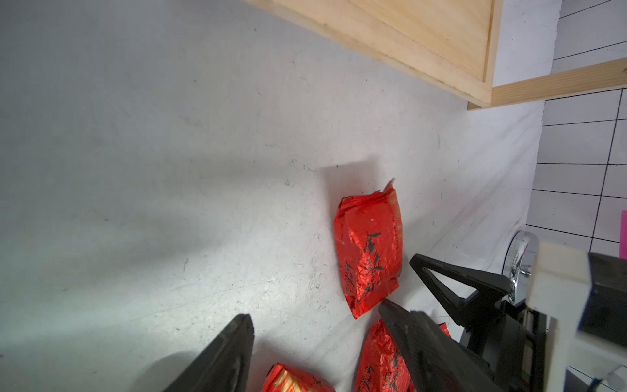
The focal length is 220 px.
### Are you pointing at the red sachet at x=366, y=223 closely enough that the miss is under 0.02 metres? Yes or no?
No

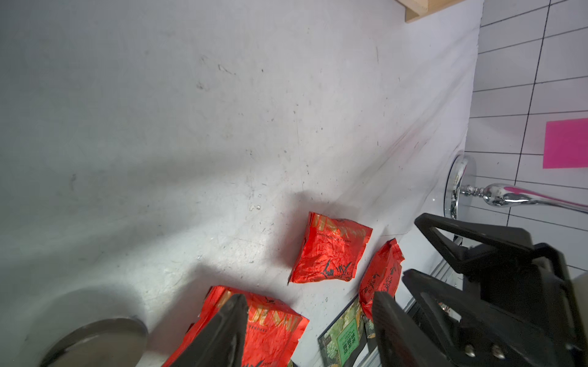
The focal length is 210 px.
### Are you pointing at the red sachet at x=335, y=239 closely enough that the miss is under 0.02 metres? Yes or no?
No

